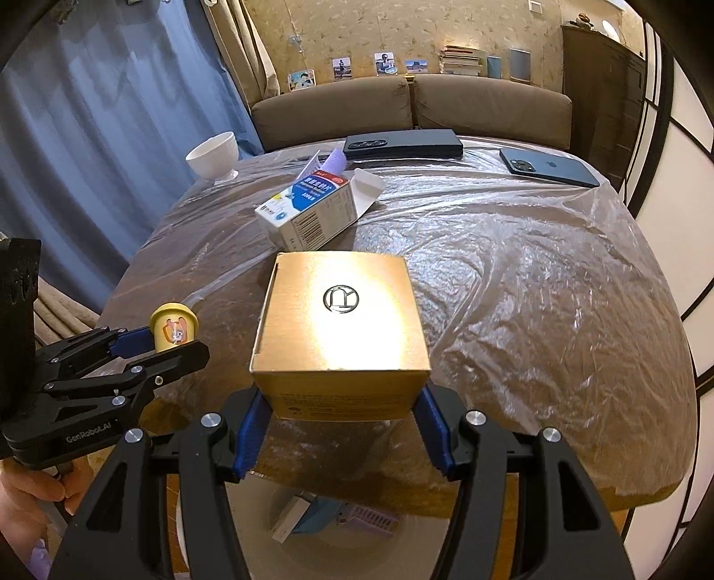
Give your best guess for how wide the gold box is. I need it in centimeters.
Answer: 5.6
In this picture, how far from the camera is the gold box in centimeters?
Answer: 8.5
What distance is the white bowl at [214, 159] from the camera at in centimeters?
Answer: 34.2
